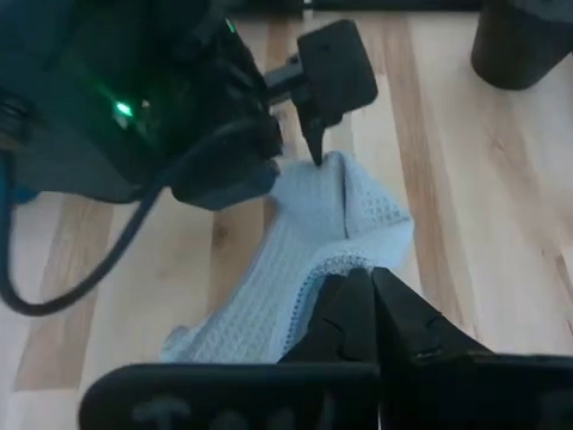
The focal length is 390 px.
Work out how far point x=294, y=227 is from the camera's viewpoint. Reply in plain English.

Point x=294, y=227 has a depth from the camera of 32 cm.

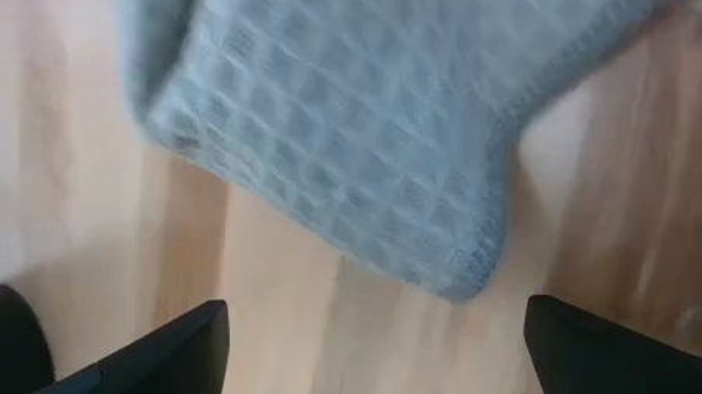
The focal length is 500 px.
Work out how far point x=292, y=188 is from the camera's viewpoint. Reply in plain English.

Point x=292, y=188 has a depth from the camera of 10 cm.

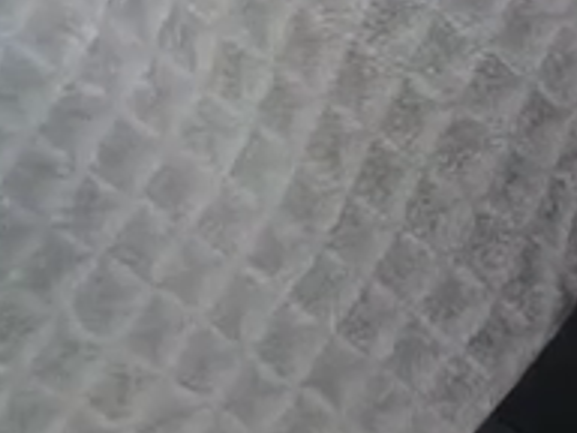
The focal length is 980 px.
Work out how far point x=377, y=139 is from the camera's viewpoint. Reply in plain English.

Point x=377, y=139 has a depth from the camera of 14 cm.

